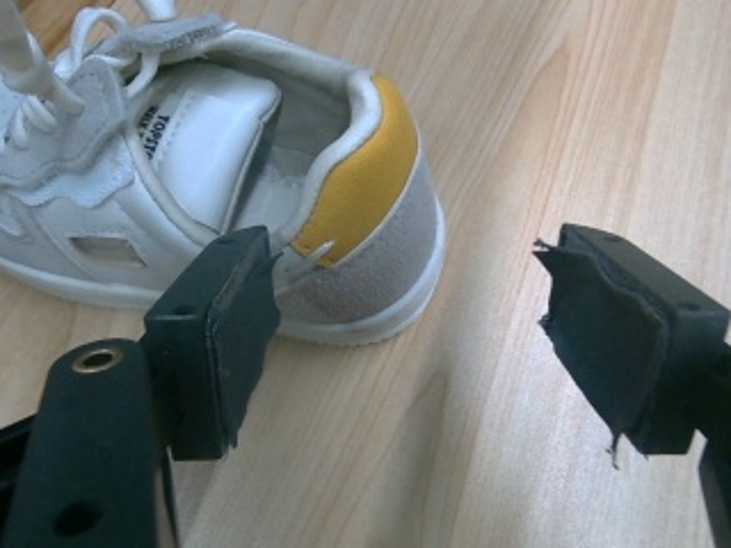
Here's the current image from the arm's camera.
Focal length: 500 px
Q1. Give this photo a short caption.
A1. Open gripper beside a white shoe

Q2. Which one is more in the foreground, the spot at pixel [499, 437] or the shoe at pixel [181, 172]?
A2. The shoe at pixel [181, 172].

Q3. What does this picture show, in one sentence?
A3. The picture shows an open dark gripper near the heel of a white shoe with a yellow heel patch, on a pale wooden surface.

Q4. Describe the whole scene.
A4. A white and grey lace-up shoe with a yellow patch at the heel rests on a light wood-grain surface. Two dark gripper jaws with frayed pads reach in from the left and right, open and apart from each other.

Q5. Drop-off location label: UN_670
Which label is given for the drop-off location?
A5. UN_670

